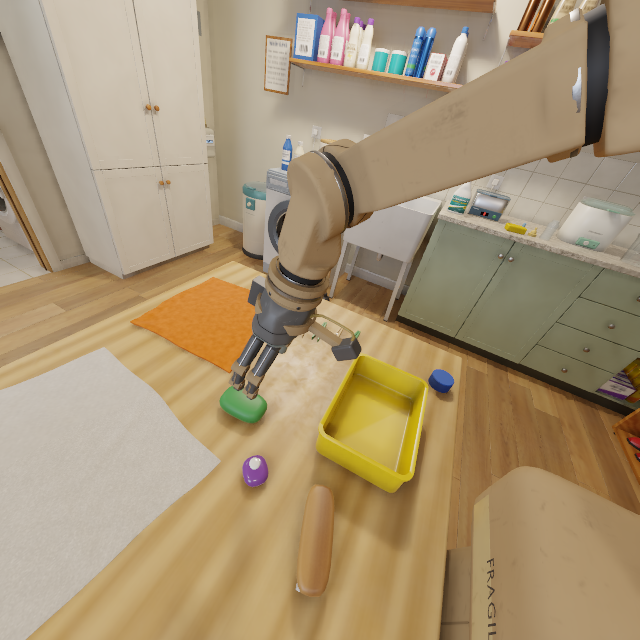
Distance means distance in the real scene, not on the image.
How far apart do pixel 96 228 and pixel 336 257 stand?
2287 mm

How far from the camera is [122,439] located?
40.1 cm

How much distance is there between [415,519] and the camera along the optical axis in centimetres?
38.4

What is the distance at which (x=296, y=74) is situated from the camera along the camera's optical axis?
2114 millimetres

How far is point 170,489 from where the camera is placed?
36.2 cm

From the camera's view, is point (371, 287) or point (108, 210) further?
point (371, 287)

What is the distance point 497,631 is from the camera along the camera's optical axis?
0.22 m

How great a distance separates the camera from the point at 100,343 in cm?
53.4

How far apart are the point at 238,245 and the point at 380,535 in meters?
2.84

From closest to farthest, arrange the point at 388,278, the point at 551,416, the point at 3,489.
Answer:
the point at 3,489
the point at 551,416
the point at 388,278

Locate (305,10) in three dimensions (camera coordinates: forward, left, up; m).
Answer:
(1.900, 0.102, 2.187)

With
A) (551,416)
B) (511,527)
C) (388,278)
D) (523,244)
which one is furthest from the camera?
(388,278)

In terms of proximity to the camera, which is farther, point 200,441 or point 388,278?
point 388,278

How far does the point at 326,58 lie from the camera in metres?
1.82

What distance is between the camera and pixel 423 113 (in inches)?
5.19

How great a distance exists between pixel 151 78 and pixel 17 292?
5.212ft

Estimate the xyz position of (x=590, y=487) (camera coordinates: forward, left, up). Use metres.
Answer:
(1.341, -1.349, -0.835)

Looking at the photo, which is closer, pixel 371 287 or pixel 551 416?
pixel 551 416

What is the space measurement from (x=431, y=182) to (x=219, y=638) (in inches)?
17.54

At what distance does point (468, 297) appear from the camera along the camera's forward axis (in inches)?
71.00

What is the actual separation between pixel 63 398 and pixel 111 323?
19.2 cm

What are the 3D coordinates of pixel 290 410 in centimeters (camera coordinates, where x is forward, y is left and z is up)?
(48.8, 5.4, -16.4)

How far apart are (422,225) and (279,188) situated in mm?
1053
